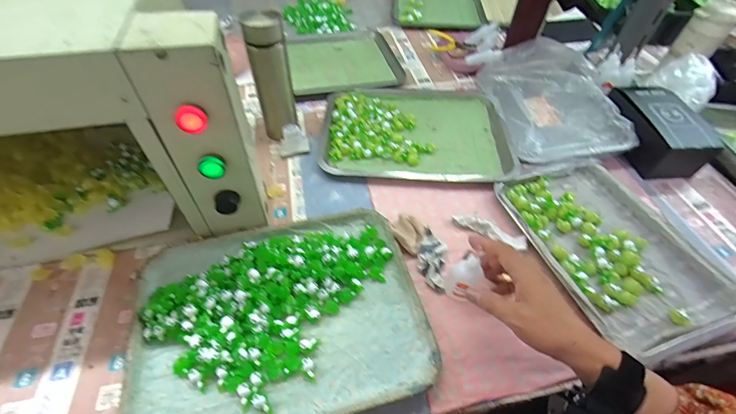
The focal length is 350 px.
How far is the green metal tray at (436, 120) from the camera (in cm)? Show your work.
Opposite edges: (320, 136), (514, 147)
True size ≈ 36.1 cm
Size in the image = √((514 - 320)² + (147 - 136)²) = 194 px
Depth = focal length × true size / size in the image = 350 × 36.1 / 194 = 65.1 cm
